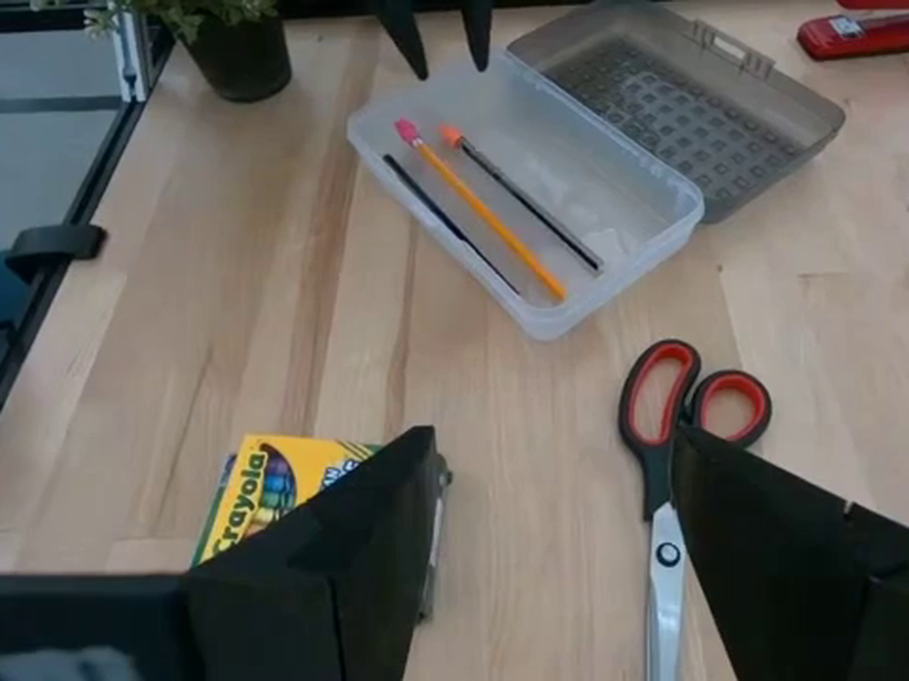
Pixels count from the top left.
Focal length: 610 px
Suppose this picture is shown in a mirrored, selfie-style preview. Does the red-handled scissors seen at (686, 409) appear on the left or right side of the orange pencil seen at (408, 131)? left
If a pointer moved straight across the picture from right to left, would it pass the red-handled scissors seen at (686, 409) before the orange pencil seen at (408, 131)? yes
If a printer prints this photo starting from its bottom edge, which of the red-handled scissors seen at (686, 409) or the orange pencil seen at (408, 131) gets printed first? the red-handled scissors
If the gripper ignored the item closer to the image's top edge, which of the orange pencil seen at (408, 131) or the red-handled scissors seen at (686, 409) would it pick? the red-handled scissors
